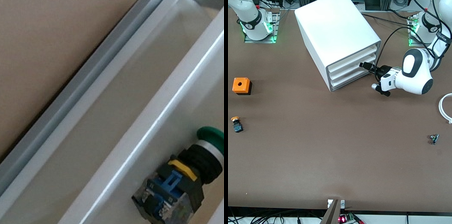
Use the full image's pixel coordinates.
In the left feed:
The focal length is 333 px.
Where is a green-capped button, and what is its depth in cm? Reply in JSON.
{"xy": [185, 182], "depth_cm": 21.2}
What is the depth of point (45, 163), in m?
0.226
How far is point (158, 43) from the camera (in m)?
0.251
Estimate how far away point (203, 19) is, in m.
0.253
